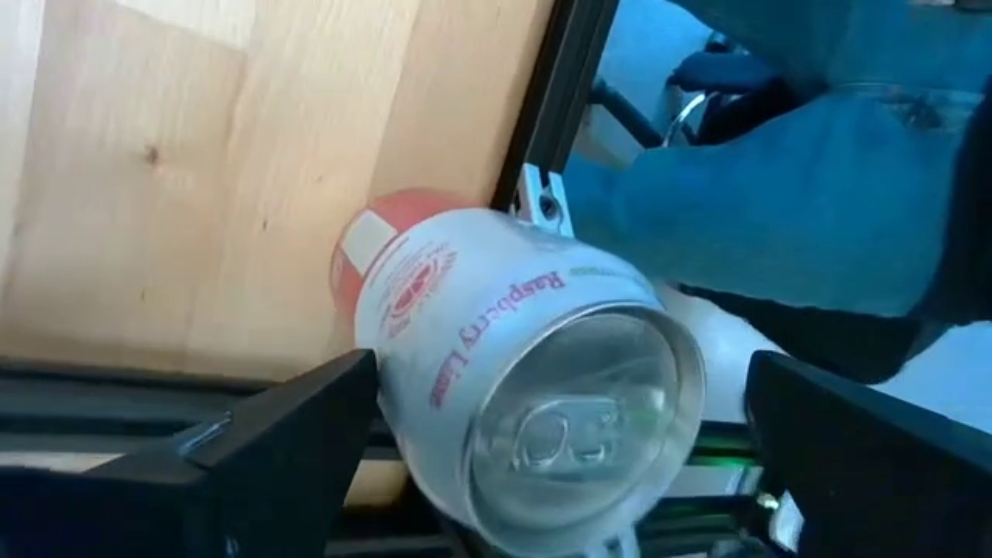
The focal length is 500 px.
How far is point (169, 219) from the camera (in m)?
0.165
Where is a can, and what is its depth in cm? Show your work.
Pixel: (543, 363)
Endpoints: (388, 420), (653, 288)
Apparent size = √((653 - 388)² + (420 - 288)²) = 296 px
Real size ≈ 6.2 cm
Depth = focal length · real size / apparent size = 500 · 6.2 / 296 = 10.5 cm
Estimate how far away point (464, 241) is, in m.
0.116
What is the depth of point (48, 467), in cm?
16.4
